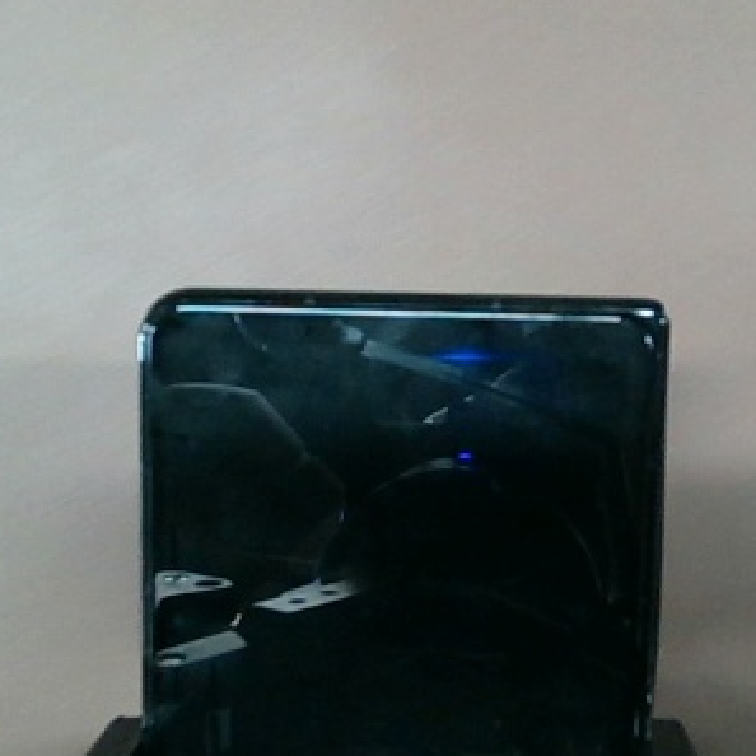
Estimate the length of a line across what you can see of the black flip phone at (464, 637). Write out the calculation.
Real span ≈ 6.9 cm
Edge pixels: (146, 637), (655, 637)
Apparent span = 655 − 146 = 509 px
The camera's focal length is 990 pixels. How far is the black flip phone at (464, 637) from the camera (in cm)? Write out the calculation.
Distance = focal length × real span ÷ apparent span = 990 × 6.9 ÷ 509 = 13.4 cm
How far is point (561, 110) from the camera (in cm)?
19.2
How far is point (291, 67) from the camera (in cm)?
18.7
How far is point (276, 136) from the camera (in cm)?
18.7
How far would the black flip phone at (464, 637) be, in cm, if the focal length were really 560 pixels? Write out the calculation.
Distance = focal length × real span ÷ apparent span = 560 × 6.9 ÷ 509 = 7.6 cm
